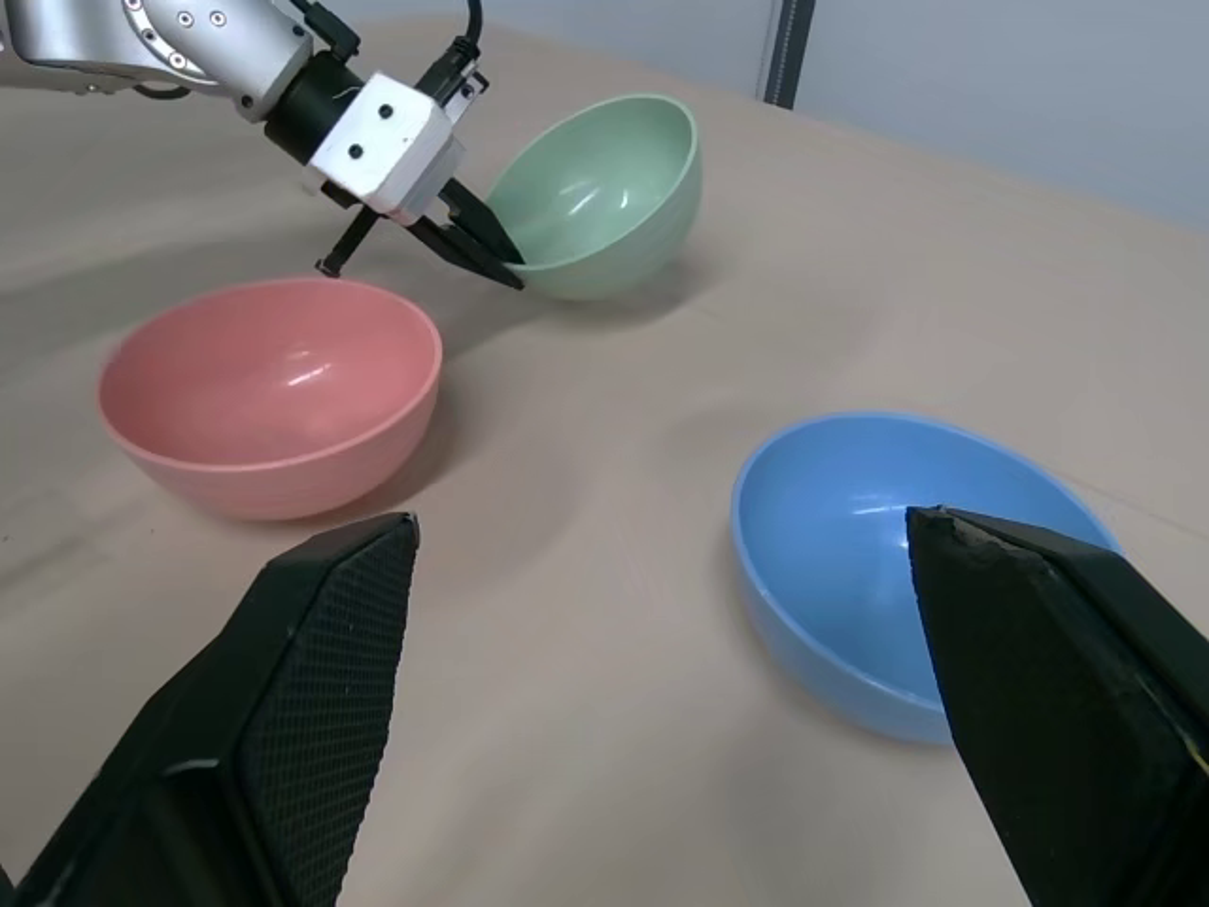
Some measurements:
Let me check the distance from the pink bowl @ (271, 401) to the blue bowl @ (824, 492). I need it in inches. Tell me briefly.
Around 10 inches, point to point.
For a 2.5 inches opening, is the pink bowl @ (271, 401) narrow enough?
no
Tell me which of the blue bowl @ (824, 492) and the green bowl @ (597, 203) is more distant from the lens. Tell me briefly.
The green bowl.
